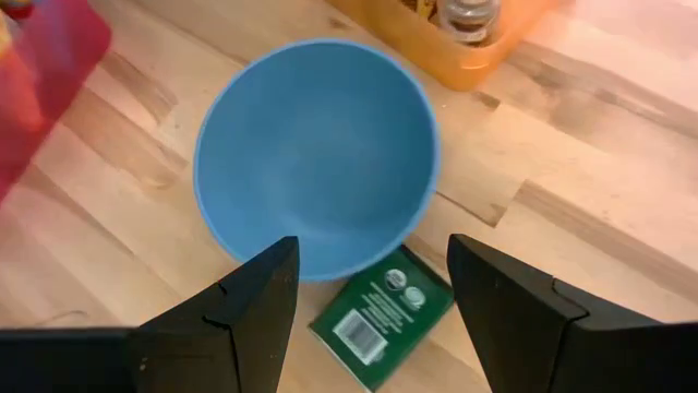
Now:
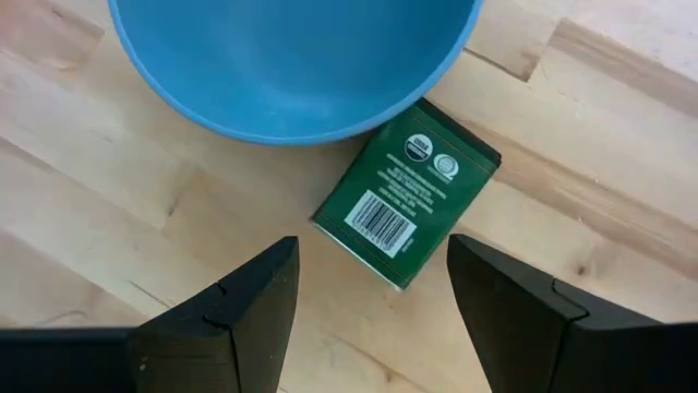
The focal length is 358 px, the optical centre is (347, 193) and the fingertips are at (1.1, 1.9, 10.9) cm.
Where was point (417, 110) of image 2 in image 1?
[396, 251]
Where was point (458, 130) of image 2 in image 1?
[426, 270]
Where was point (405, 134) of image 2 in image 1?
[385, 268]
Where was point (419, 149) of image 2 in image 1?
[395, 280]
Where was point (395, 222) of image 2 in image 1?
[371, 337]
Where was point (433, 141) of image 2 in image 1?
[406, 275]
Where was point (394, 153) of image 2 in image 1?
[376, 281]
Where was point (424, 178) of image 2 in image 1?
[397, 304]
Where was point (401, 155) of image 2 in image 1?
[381, 284]
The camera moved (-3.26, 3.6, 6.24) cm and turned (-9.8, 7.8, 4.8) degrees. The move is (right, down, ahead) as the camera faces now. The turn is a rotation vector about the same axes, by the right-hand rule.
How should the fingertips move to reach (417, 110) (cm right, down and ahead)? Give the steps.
Match in image 1: (396, 251)
Lens distortion: small
Corrected for the turn = (396, 251) rotated by (9.8, -7.8, -4.8) degrees = (349, 187)
Parallax in y = 187 - 110 = 77 px
Pixels from centre = 187 - 193 = -6 px
Depth = (focal length * move down - pixels from centre * move ahead) / parallax = (358 * 3.6 - (-6) * 6.24) / 77 = (1288.8 - (-37.44)) / 77 = 1326.24 / 77 = 17.2 cm
Right of the camera = (x - centre x) * depth / focal length = (417 - 347) * 17.2 / 358 = 3.4 cm
Down from the camera = (y - centre y) * depth / focal length = (110 - 193) * 17.2 / 358 = -4.0 cm
From the fingertips = (right, down, depth) - fingertips = (3.4, -4.0, 17.2) - (1.1, 1.9, 10.9) = (2.3, -5.9, 6.3) cm
If I closed now, would that point be between the fingertips? no
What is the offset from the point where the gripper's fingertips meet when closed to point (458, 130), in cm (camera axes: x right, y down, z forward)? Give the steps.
Match in image 1: (426, 270)
Lens distortion: small
Corrected for the turn = (426, 270) rotated by (9.8, -7.8, -4.8) degrees = (378, 202)
Parallax in x = 378 - 458 = -80 px
Pixels from centre = 378 - 347 = 31 px
Depth = (focal length * move right - pixels from centre * move ahead) / parallax = (358 * (-3.26) - 31 * 6.24) / (-80) = (-1167.08 - 193.44) / (-80) = -1360.52 / (-80) = 17.0 cm
Right of the camera = (x - centre x) * depth / focal length = (458 - 347) * 17.0 / 358 = 5.3 cm
Down from the camera = (y - centre y) * depth / focal length = (130 - 193) * 17.0 / 358 = -3.0 cm
From the fingertips = (right, down, depth) - fingertips = (5.3, -3.0, 17.0) - (1.1, 1.9, 10.9) = (4.2, -4.9, 6.1) cm
If I closed now, would that point be between the fingertips? no
